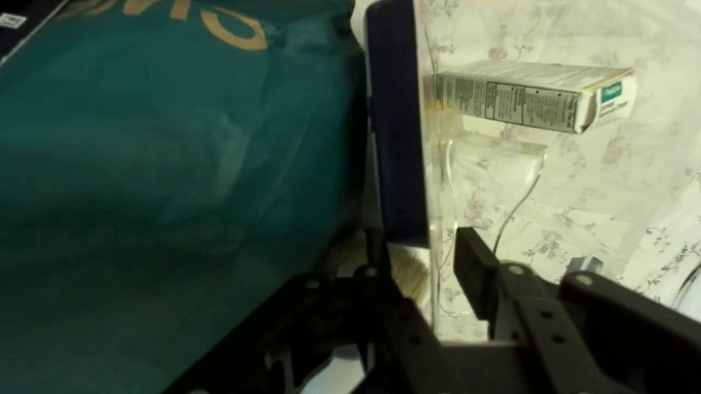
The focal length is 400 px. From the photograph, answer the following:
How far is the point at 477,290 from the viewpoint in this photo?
0.141m

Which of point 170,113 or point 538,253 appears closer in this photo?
point 170,113

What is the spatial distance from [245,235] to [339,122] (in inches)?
2.14

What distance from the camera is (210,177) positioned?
0.386 ft

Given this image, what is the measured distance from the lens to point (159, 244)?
112 millimetres

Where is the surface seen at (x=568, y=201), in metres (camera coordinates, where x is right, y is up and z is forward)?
(0.297, -0.002, 0.557)

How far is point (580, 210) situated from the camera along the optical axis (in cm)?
57.6

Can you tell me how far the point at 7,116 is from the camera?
9.9 cm

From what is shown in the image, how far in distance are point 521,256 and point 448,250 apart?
14.9 cm

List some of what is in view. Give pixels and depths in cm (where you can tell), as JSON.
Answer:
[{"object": "black pack", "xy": [397, 120], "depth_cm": 14.6}, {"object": "small carton", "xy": [515, 98]}]

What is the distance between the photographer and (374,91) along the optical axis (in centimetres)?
14.5

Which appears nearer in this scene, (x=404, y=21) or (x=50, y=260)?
(x=50, y=260)

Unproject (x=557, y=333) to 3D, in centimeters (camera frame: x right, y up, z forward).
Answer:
(4.5, -3.0, 9.0)

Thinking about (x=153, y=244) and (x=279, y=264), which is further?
(x=279, y=264)

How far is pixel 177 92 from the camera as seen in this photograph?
0.384 ft

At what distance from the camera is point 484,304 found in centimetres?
13.6

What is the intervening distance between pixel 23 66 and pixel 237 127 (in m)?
0.055

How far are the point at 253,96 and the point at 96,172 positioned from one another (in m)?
0.051
